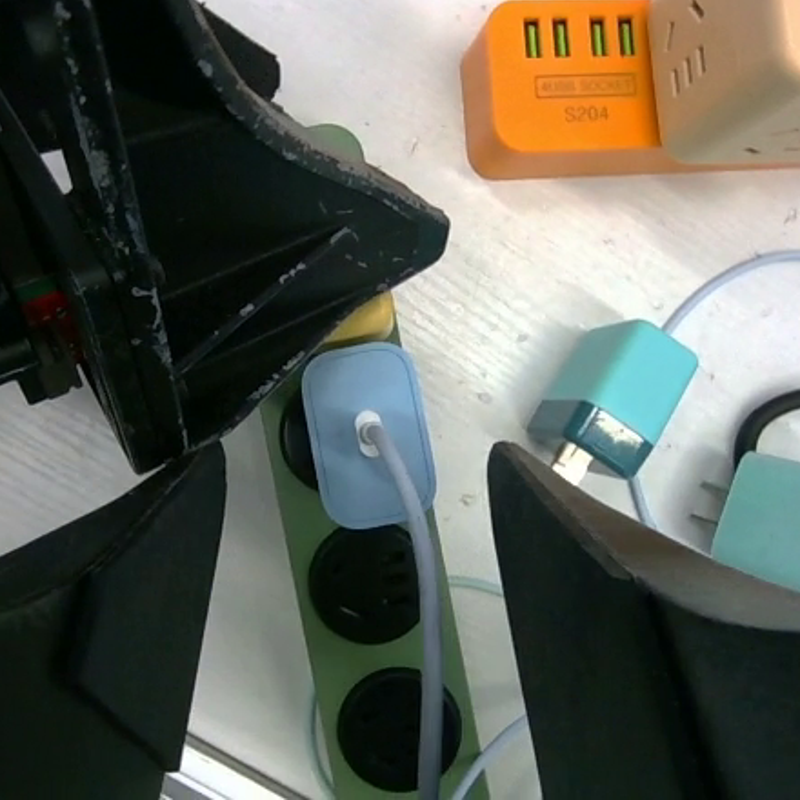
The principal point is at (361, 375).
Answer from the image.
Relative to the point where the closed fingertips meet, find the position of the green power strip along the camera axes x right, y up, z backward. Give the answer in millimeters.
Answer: -5, -69, -66
